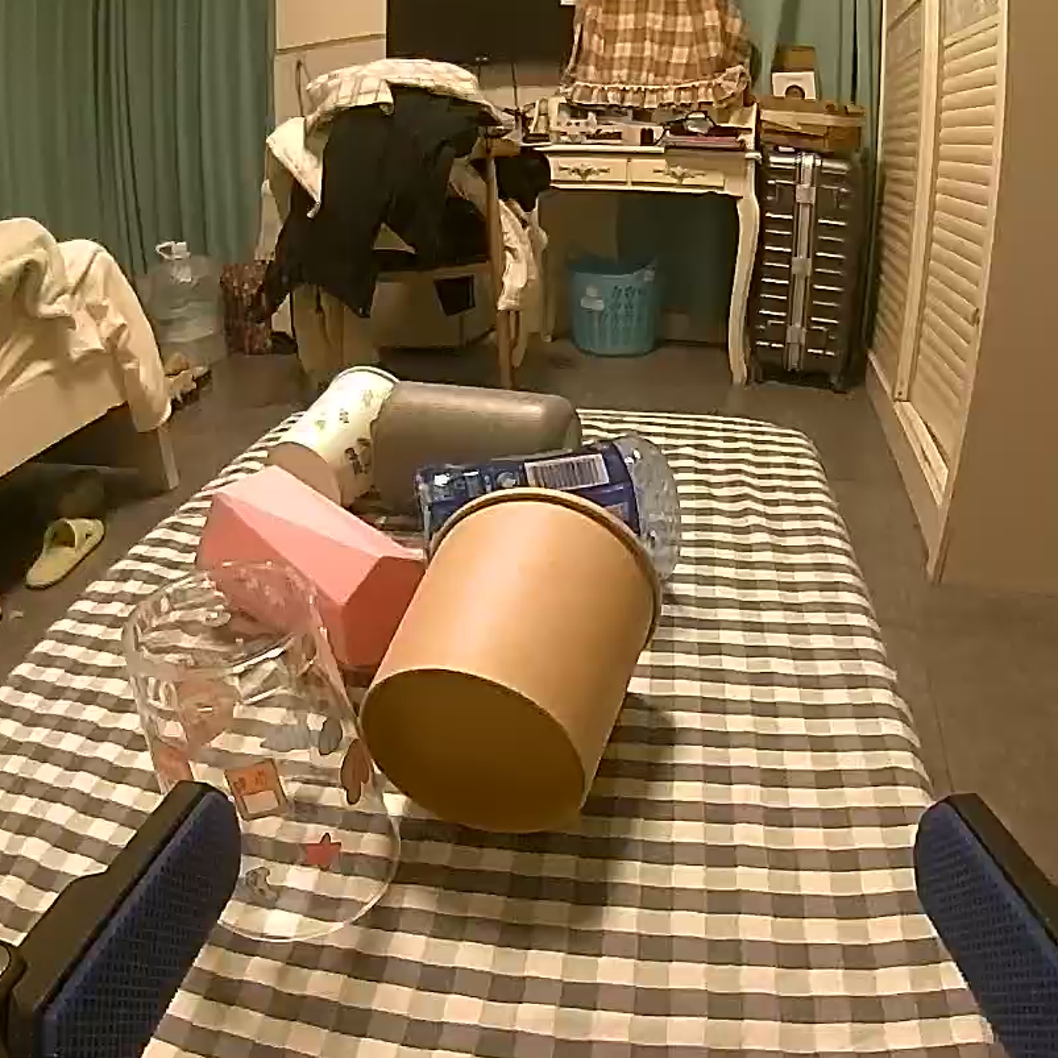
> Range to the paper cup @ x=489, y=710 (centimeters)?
22.2 centimeters
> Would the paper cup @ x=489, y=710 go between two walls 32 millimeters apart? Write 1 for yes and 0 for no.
0
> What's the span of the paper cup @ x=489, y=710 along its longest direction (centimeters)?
11.6 centimeters
